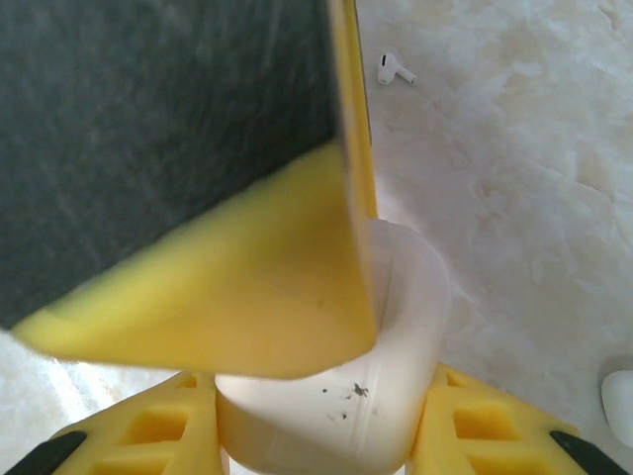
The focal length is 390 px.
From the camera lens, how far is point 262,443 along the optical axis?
0.060 m

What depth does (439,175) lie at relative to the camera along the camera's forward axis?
0.291 m

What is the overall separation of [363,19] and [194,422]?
1.151 ft

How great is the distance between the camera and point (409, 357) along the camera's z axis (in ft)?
0.221

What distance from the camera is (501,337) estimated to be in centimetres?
25.9

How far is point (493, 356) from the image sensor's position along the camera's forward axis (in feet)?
0.836

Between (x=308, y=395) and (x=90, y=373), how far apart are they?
0.226 meters

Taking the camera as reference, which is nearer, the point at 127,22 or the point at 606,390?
the point at 127,22

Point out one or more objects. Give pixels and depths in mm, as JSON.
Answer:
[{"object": "charging case", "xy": [336, 397], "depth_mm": 68}]

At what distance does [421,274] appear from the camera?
0.067 metres

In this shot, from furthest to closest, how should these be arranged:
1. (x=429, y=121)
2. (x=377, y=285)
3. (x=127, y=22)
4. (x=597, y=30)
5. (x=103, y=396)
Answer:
1. (x=597, y=30)
2. (x=429, y=121)
3. (x=103, y=396)
4. (x=377, y=285)
5. (x=127, y=22)

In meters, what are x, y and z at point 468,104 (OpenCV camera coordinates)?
(0.122, -0.111, 0.311)

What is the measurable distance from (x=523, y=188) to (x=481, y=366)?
5.40 inches

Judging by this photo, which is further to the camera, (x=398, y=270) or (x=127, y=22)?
(x=398, y=270)

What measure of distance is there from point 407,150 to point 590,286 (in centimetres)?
16.2

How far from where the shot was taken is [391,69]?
0.306m

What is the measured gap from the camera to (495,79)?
32.0 centimetres

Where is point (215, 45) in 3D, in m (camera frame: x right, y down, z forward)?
(-0.010, -0.019, 0.038)
